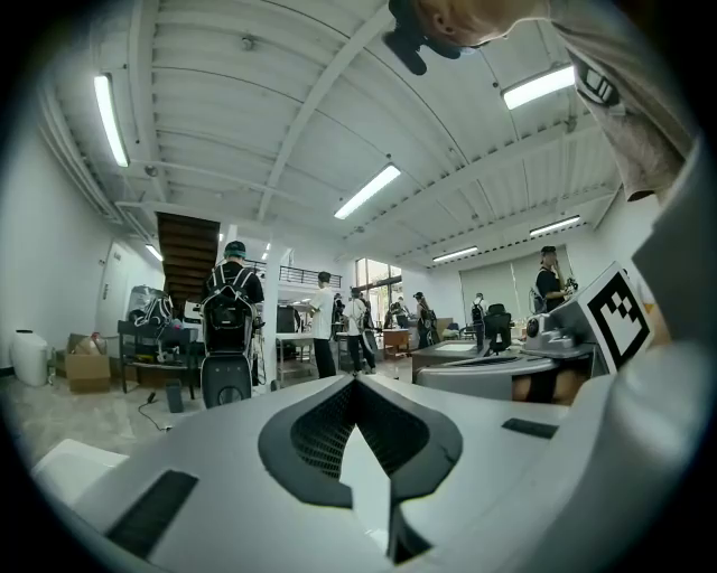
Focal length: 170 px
Please compare the spot at pixel (448, 311) and the spot at pixel (278, 257) and say which is nearer to the camera. Answer: The spot at pixel (278, 257) is nearer.
What depth would a depth sensor at the camera report for the spot at pixel (206, 241)? In metres, please. A rough figure will do. Answer: 2.7 m or so.
Say whether the spot at pixel (466, 321) is located less than 2.7 m from the camera that shot this. Answer: no
Who is nearer to the camera, the spot at pixel (444, 241) or the spot at pixel (381, 197)? Answer: The spot at pixel (381, 197) is in front.
distance camera the spot at pixel (503, 297)
In metres, please. A rough figure will do. Answer: About 4.1 m from the camera.
